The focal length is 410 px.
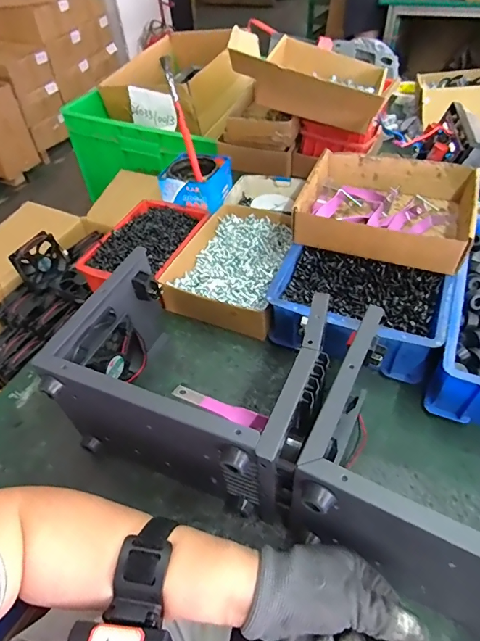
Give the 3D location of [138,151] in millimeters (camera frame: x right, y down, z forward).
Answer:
(-250, -419, 1022)

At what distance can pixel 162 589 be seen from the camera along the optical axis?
0.284m

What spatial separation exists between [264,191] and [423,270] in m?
0.362

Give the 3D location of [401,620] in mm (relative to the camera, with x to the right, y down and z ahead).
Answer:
(109, 202, 273)

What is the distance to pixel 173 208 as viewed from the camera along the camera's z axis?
2.253 ft

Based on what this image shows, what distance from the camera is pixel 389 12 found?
6.770 ft

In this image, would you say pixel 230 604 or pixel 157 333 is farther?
pixel 157 333

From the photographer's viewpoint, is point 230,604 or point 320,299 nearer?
point 230,604

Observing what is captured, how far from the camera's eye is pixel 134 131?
3.332 feet

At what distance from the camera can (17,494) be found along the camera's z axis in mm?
310

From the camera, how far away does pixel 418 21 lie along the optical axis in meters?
2.104

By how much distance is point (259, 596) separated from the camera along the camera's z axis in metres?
0.273

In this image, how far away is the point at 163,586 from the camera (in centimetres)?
28.4

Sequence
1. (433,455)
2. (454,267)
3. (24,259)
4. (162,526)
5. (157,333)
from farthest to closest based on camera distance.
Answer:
(24,259), (157,333), (454,267), (433,455), (162,526)

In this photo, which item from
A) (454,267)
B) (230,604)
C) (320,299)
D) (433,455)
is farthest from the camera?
(454,267)

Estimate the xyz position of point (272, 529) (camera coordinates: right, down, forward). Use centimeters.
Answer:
(3.1, 20.2, 39.4)

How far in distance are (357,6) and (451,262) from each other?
2.386 metres

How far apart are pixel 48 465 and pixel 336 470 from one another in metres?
0.332

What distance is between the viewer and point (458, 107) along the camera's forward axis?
2.268 ft

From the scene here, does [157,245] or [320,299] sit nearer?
[320,299]

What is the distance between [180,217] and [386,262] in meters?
0.327

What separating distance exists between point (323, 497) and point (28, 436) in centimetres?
35.9

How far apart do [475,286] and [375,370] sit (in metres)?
0.164
